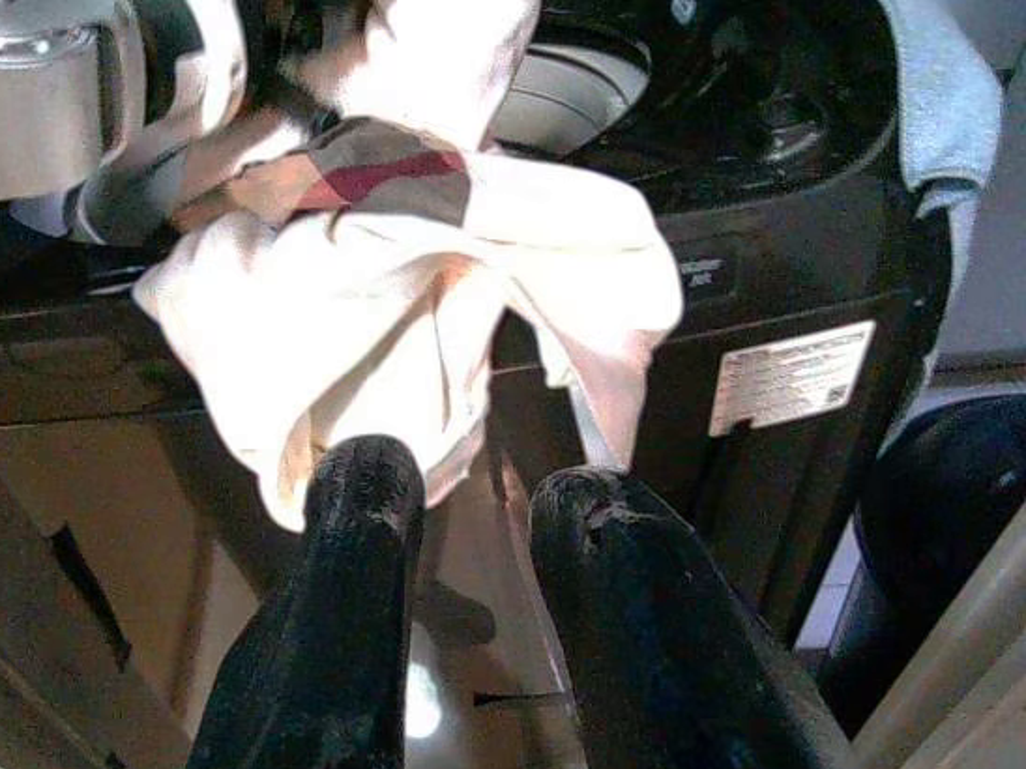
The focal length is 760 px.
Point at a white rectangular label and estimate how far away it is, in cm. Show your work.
Pixel: (791, 378)
Endpoints: (714, 397), (861, 364)
Size in pixels = sqrt((861 - 714)**2 + (397 - 364)**2) = 151 px
Real size ~ 6.1 cm
Depth = focal length * real size / size in pixels = 760 * 6.1 / 151 = 30.7 cm
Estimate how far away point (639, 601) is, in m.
0.069
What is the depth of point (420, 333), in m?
0.252
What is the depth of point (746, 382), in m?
0.298
